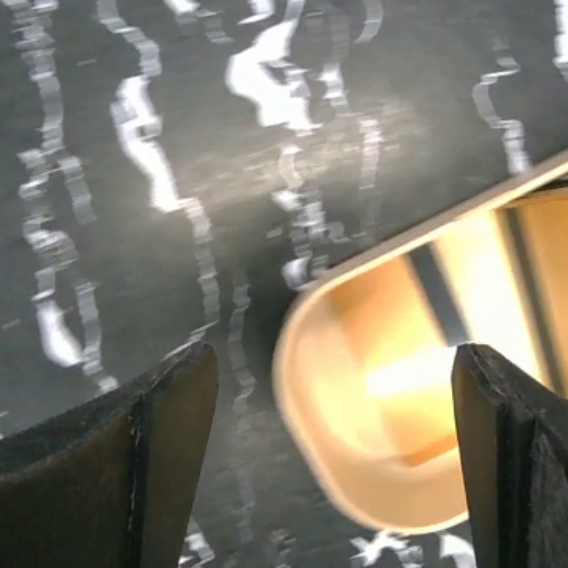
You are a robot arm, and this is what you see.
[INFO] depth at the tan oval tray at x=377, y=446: 0.25 m
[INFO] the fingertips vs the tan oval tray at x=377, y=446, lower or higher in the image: higher
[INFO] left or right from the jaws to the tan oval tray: right
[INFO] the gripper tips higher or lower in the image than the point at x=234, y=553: higher
